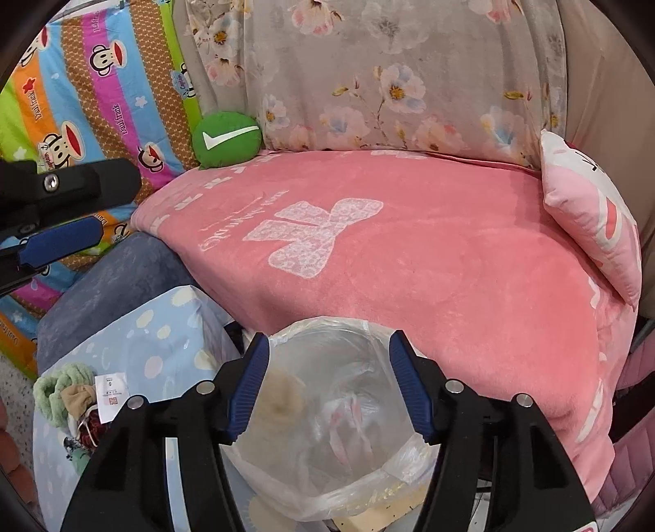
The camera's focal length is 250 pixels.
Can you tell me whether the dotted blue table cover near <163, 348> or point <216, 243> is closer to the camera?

dotted blue table cover near <163, 348>

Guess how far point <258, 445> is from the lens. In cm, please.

27.3

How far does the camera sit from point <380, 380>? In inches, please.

14.1

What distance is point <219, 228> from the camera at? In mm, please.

576

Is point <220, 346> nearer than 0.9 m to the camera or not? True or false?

true

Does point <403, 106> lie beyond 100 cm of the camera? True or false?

false

